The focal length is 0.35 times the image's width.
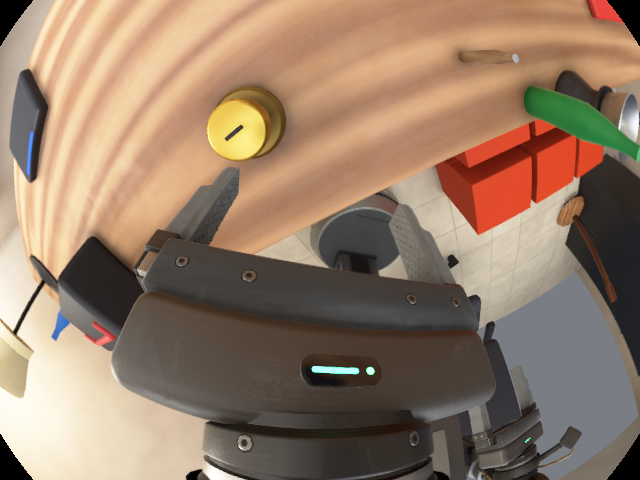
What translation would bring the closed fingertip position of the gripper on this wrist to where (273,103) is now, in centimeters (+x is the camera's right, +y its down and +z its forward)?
(-4.4, -10.1, 3.5)

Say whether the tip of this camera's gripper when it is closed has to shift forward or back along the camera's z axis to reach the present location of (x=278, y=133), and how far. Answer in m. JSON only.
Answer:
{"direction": "forward", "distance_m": 0.055}

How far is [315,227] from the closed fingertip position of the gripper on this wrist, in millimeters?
1002

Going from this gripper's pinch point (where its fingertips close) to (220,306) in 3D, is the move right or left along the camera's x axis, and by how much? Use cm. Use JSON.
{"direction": "left", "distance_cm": 2.5}

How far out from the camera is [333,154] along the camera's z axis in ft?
0.759

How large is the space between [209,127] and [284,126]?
74 millimetres

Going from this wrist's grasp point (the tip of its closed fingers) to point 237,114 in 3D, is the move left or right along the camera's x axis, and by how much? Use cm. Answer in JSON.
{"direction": "left", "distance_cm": 7.0}

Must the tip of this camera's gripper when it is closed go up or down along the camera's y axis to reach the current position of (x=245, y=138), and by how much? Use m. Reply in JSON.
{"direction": "up", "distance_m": 0.060}

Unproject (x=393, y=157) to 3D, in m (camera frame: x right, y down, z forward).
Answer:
(0.082, -0.092, 0.231)

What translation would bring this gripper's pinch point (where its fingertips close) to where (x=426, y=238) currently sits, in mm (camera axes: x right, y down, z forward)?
(63, 28, -28)

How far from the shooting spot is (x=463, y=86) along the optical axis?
0.554 feet

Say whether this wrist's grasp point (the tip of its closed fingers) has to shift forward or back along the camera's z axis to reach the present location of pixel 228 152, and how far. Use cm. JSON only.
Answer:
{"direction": "forward", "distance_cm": 3.4}

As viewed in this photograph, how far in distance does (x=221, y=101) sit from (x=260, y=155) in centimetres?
7.3

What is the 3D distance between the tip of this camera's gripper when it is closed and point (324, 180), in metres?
0.109

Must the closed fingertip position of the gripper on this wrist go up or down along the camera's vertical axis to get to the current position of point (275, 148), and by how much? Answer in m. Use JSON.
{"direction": "up", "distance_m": 0.069}

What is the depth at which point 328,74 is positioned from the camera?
17.6cm

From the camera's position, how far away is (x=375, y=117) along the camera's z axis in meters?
0.203

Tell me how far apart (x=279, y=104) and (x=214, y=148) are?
0.075 metres

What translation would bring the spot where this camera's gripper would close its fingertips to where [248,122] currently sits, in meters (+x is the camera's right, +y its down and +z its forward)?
(-0.061, -0.071, 0.018)

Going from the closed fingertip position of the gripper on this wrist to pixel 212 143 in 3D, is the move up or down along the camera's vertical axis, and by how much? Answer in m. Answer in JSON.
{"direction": "up", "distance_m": 0.059}
